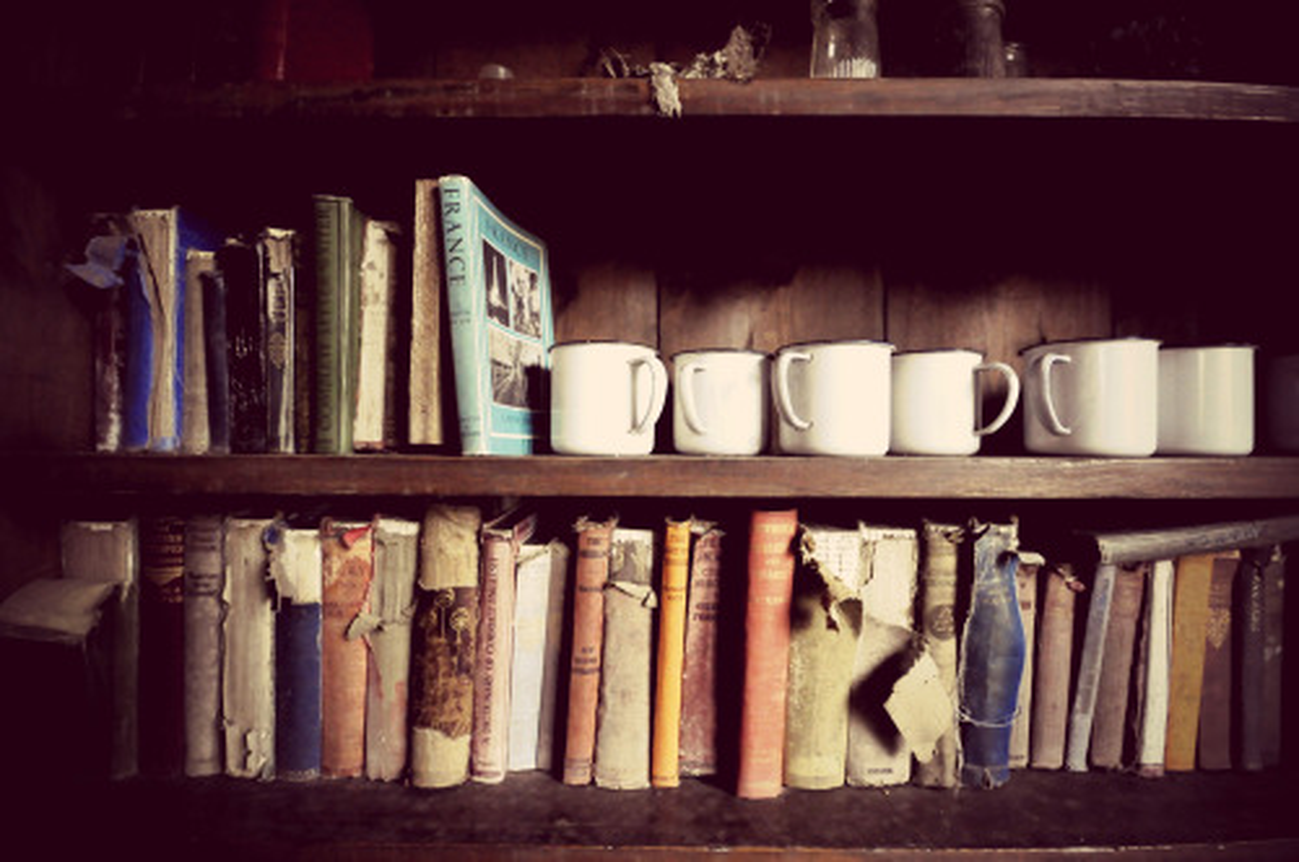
Prompt: The row of books at x=320, y=328 closer than 140 centimeters to the lens? Write 1 for yes and 0 for no.
Response: 1

Prompt: What's the camera depth reading for the blue book at x=494, y=323? Tell me briefly.
Response: From the viewpoint of this photo, the blue book at x=494, y=323 is 63.4 centimeters away.

Prompt: In this image, is the blue book spine at x=991, y=660 over 40 centimeters away from the camera? Write 1 for yes and 0 for no.
Response: 1

Prompt: How far into the scene is the tilted book at x=767, y=652, counting from the camera? Tell me briefly.
Response: The range from the camera to the tilted book at x=767, y=652 is 61.8 centimeters.

Prompt: Let me know the depth of the spot at pixel x=728, y=707. Tell me briefly.
Response: The camera sees the spot at pixel x=728, y=707 at a depth of 64.4 centimeters.

Prompt: Quick one: depth of the white ceramic mug at x=1092, y=398? Tell me briefly.
Response: The camera sees the white ceramic mug at x=1092, y=398 at a depth of 60.2 centimeters.

